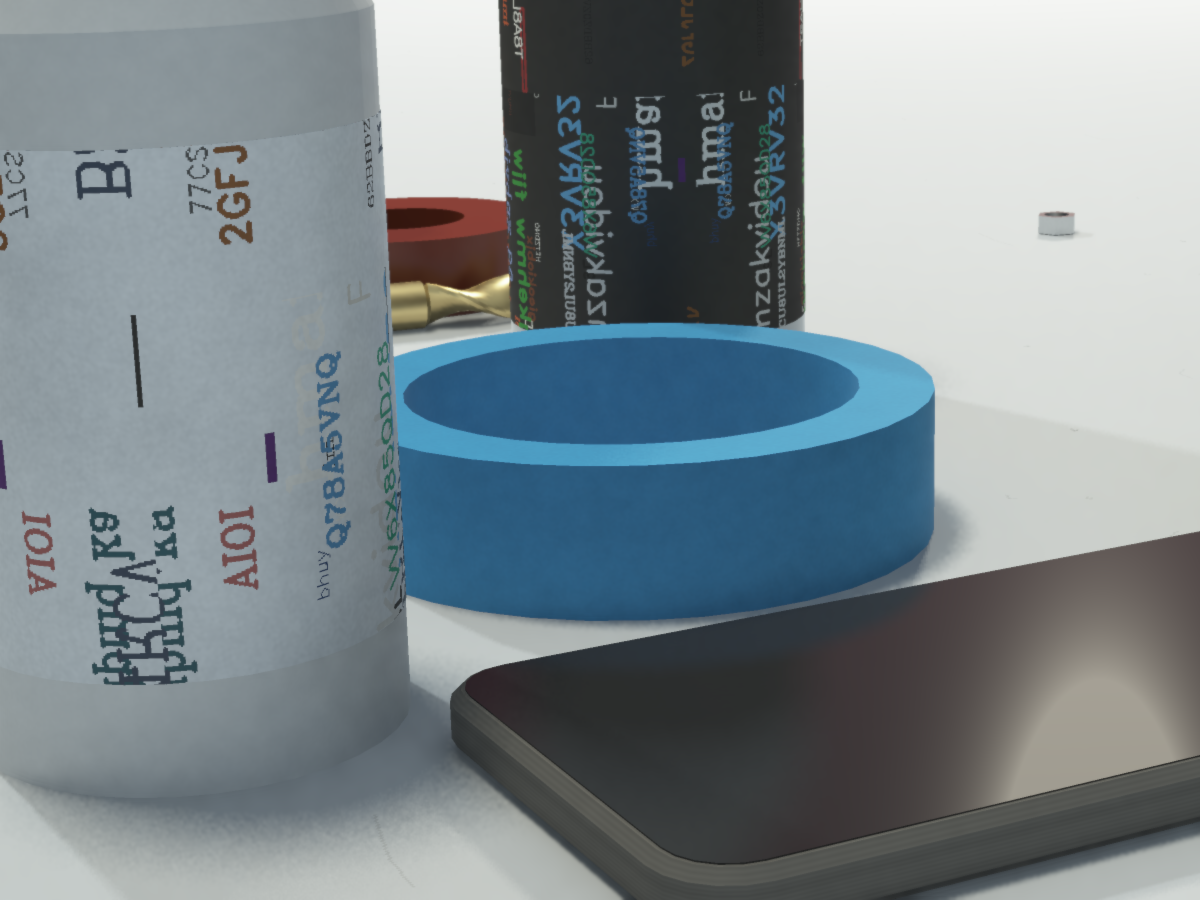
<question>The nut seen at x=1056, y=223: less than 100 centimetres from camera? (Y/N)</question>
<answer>Y</answer>
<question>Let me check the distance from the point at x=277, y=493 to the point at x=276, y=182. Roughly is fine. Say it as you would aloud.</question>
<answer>four centimetres</answer>
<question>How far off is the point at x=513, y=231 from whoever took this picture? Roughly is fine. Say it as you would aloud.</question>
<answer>forty-nine centimetres</answer>
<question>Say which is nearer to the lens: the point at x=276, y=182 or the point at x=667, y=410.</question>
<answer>the point at x=276, y=182</answer>
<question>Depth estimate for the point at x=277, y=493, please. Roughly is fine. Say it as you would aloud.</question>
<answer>thirty centimetres</answer>
